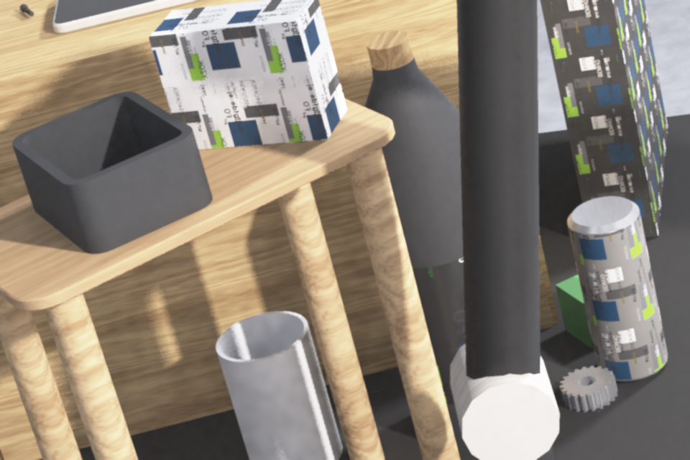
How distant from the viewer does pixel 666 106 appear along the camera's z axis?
11.738 ft

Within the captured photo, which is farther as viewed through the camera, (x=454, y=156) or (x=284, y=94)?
(x=454, y=156)

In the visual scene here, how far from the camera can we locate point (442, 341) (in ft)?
5.070

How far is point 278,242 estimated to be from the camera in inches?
65.34

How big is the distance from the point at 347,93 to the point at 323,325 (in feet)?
0.607

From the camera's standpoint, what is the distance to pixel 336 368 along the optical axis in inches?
61.20

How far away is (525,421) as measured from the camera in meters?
1.303

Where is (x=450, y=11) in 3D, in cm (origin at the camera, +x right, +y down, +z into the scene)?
(7.7, -16.1, 159.2)

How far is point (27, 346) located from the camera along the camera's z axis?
1415 millimetres

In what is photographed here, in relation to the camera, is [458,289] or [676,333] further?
[676,333]

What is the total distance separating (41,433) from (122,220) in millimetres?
208

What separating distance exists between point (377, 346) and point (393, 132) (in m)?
0.363

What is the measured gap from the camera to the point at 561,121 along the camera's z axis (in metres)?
3.621

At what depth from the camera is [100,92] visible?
5.225 feet

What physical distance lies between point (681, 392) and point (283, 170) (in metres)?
0.401

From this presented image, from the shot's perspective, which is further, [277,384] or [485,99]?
[277,384]

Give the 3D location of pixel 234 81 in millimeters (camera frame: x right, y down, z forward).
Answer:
(-70, -94, 1377)
